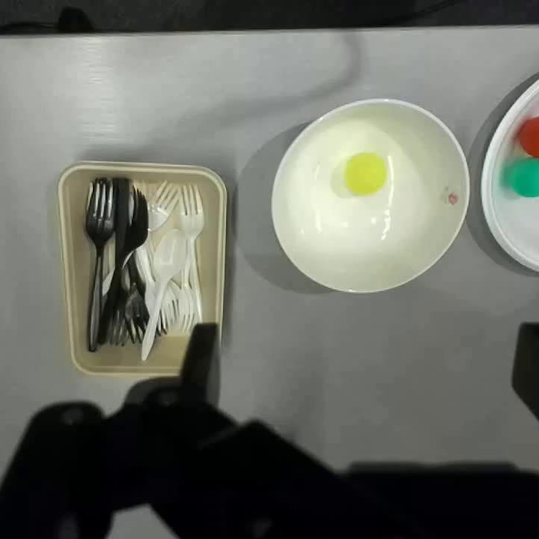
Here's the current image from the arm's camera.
The yellow ball at pixel (x=366, y=174) measures 42 mm across.
In camera coordinates, the white bowl at pixel (x=421, y=239) has a depth of 540 mm.
From the lens, the beige tray at pixel (x=74, y=299) is about 542 mm away.
Measured from the camera, the green ball at pixel (x=531, y=178) is 537 mm away.
